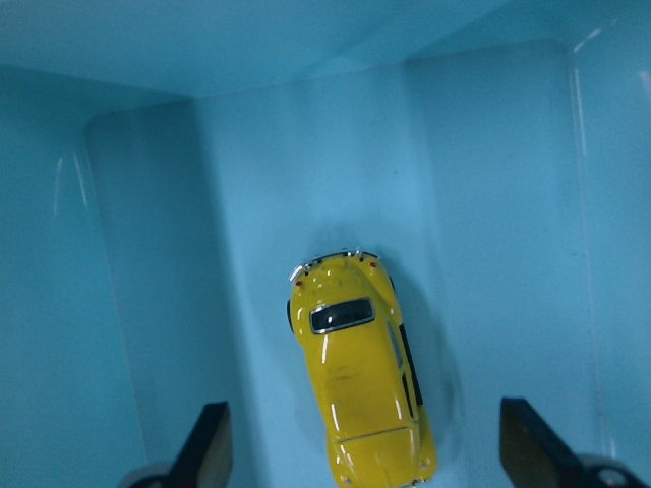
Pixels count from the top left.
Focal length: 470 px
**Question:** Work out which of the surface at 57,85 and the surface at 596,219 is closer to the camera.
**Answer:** The surface at 57,85.

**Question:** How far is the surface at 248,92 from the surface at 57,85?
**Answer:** Roughly 3.0 inches.

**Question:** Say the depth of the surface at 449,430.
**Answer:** Roughly 8.9 inches.

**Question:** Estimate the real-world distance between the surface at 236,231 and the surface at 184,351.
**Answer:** Roughly 2.5 inches.

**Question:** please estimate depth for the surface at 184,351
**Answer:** Roughly 9.0 inches.

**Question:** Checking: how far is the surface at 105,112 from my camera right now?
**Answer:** Roughly 8.5 inches.

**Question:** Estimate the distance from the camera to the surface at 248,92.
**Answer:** Roughly 8.4 inches.

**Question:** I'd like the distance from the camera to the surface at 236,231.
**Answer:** Roughly 8.7 inches.

